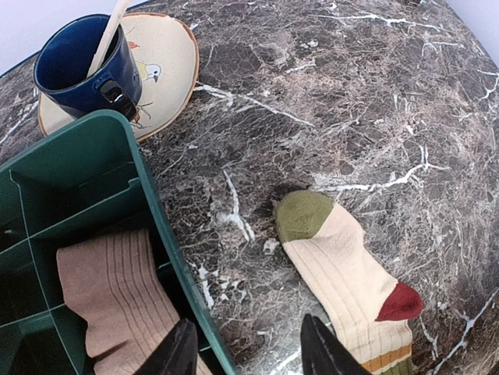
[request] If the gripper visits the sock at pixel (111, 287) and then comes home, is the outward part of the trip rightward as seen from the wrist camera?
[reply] No
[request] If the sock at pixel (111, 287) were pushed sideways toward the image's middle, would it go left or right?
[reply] Right
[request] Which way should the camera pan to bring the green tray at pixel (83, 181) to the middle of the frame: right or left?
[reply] Left
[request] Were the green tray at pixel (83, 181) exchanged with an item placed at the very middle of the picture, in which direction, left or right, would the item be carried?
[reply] Left
